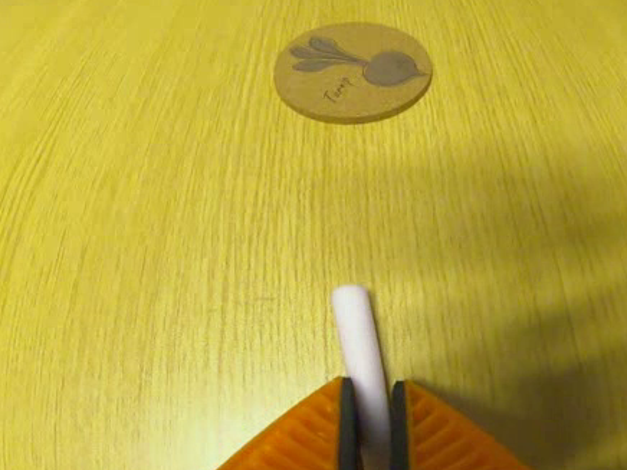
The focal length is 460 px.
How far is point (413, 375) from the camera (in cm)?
14.0
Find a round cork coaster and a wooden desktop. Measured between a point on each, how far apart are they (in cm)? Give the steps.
Round cork coaster: pixel (353, 72), depth ~ 20.7 cm
Wooden desktop: pixel (107, 230), depth ~ 16.6 cm
Gap in the image plane ~ 13.0 cm
Depth gap = 20.7 - 16.6 = 4.1 cm
Straight-line distance = sqrt(gap in the image plane**2 + depth gap**2) = sqrt(13.0**2 + 4.1**2) = 13.6 cm
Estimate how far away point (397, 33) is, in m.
0.232
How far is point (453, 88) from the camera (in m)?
0.212
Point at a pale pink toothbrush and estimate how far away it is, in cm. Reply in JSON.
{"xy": [357, 338], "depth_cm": 14.1}
